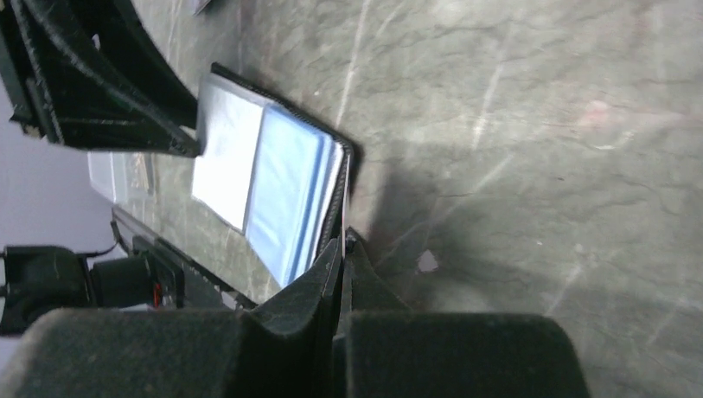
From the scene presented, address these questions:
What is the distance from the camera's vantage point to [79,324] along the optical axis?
3.3cm

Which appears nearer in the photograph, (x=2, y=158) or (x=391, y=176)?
(x=391, y=176)

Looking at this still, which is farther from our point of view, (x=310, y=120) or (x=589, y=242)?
(x=310, y=120)

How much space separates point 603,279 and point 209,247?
318 mm

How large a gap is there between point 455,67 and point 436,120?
0.067ft

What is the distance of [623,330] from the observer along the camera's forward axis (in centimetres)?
10.4

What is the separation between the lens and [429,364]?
3.0 cm

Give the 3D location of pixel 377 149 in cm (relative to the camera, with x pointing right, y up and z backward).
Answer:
(1.2, 2.3, -17.3)

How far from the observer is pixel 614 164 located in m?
0.103

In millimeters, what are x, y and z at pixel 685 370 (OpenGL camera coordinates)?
(87, -45, -95)

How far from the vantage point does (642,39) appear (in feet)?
0.314

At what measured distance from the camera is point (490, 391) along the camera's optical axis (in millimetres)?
29

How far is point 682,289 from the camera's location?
0.094m

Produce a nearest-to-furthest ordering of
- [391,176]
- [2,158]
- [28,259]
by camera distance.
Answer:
[391,176] → [28,259] → [2,158]

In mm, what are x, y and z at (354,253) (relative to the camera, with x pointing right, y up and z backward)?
(1, -18, -124)

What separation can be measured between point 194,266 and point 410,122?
1.018 feet

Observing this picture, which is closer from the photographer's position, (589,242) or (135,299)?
(589,242)

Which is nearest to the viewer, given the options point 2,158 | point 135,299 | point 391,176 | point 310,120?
point 391,176

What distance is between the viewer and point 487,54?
0.422 feet

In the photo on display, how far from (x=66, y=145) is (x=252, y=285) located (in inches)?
6.06

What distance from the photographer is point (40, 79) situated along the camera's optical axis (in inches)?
8.47

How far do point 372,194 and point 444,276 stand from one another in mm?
51

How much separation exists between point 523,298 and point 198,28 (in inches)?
12.83
